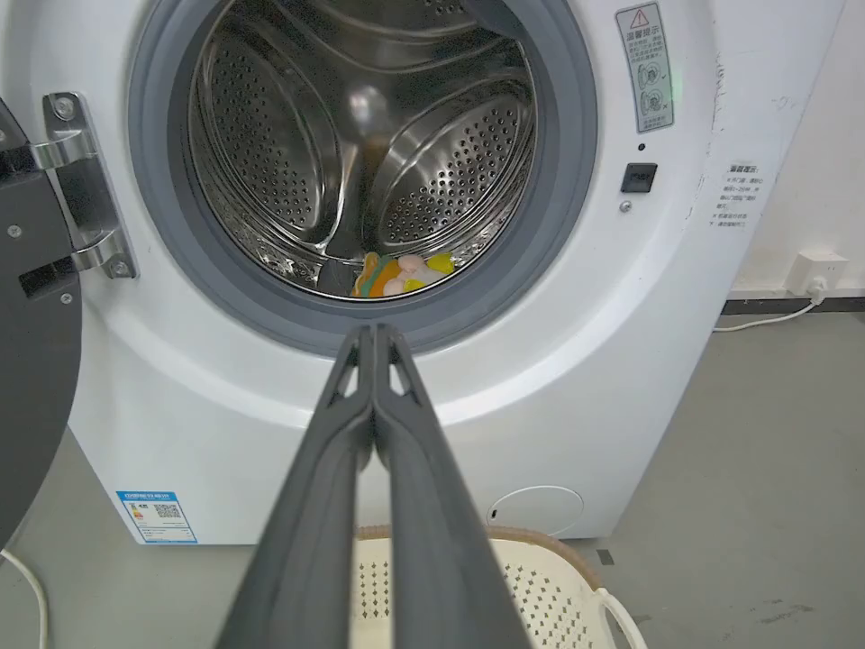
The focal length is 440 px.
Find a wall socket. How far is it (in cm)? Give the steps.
Location: (818, 262)
Edges: (804, 296), (826, 251)
Span in the image = √((826 - 804)² + (296 - 251)²) = 50 px
Physical span ≈ 10.8 cm
Depth = focal length · physical span / span in the image = 440 · 10.8 / 50 = 95.0 cm
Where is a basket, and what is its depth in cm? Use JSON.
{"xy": [562, 600], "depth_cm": 42.9}
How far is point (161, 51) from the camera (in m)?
0.283
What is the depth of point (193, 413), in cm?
43.3
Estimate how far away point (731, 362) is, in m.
0.871
